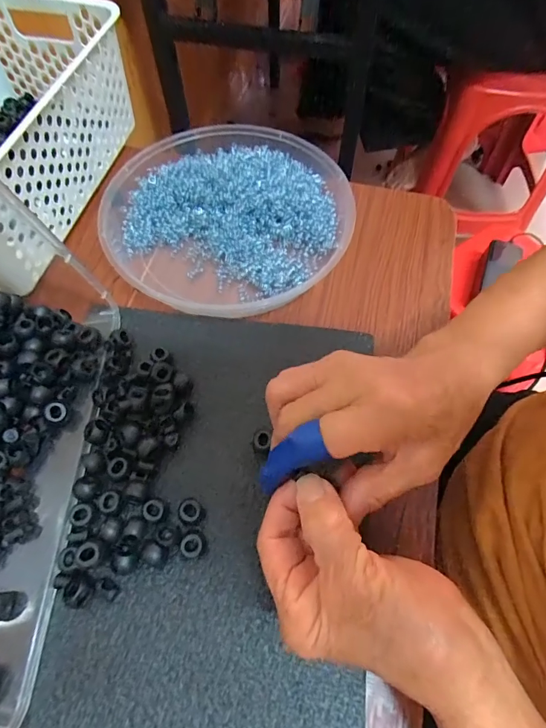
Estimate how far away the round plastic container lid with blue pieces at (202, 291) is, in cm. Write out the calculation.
Endpoints: (96, 217), (356, 217)
Real size ≈ 25.1 cm
Apparent size = 356 - 96 = 260 px
Focal length ≈ 400 px
Depth = focal length × real size / apparent size = 400 × 25.1 / 260 = 38.6 cm
